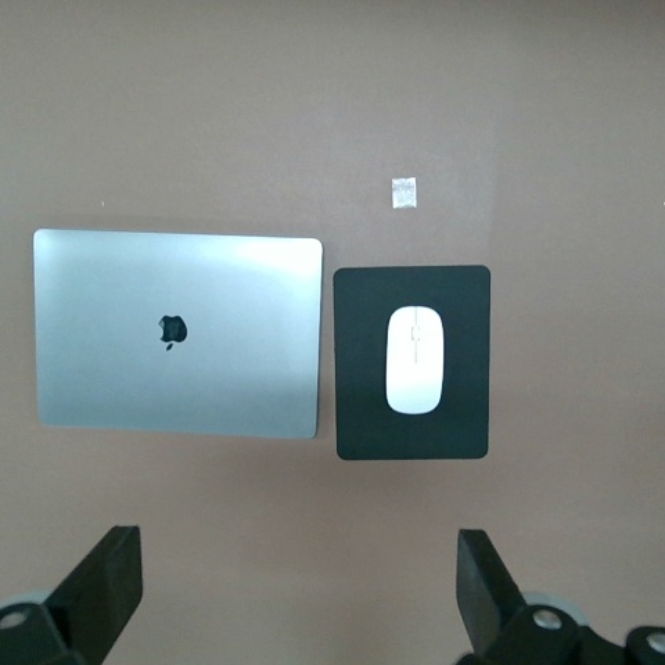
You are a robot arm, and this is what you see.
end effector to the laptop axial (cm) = 40.1
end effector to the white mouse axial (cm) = 40.7
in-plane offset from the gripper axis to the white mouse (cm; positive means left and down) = -9.5, -0.4
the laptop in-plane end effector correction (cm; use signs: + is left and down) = +16.4, -3.4
